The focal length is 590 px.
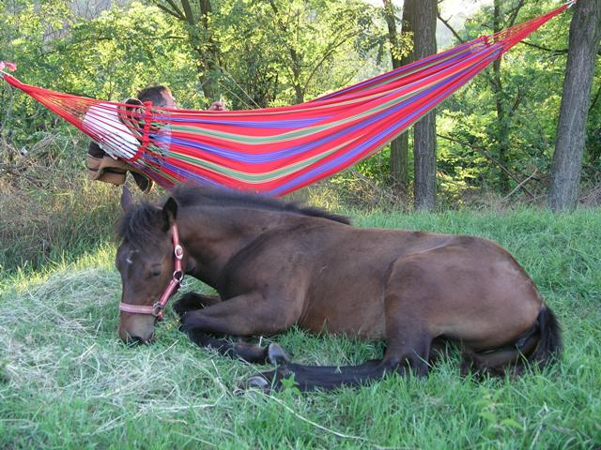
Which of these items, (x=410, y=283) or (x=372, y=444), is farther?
(x=410, y=283)

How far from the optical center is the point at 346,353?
3.06m

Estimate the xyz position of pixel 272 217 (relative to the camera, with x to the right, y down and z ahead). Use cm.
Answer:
(-17, -4, 369)

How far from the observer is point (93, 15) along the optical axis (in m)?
13.4

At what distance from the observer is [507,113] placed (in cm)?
1234

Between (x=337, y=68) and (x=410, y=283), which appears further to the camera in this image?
(x=337, y=68)

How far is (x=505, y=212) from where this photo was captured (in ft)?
20.8

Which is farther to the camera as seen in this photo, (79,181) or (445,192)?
(445,192)

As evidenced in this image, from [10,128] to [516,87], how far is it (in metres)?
9.66

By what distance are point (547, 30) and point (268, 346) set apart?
446 inches

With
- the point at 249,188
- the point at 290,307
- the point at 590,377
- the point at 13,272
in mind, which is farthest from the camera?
the point at 13,272

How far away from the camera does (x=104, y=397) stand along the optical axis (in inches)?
95.8

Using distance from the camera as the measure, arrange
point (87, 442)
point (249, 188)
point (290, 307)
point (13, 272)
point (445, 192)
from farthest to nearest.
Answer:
point (445, 192) > point (13, 272) > point (249, 188) > point (290, 307) > point (87, 442)

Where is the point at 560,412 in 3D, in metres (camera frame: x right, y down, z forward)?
(0.97, 0.71, 2.21)

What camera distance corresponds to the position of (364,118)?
191 inches

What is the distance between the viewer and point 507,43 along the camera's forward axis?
5.37 metres

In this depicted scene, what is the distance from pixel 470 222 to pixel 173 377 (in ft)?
11.8

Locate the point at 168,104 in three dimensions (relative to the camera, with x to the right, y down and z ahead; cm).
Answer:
(-118, -108, 523)

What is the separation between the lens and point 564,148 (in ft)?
24.3

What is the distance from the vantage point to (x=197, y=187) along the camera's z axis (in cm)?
370

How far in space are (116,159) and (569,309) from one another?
3450 millimetres

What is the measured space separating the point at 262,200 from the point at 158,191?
379cm

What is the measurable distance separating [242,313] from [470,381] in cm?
126
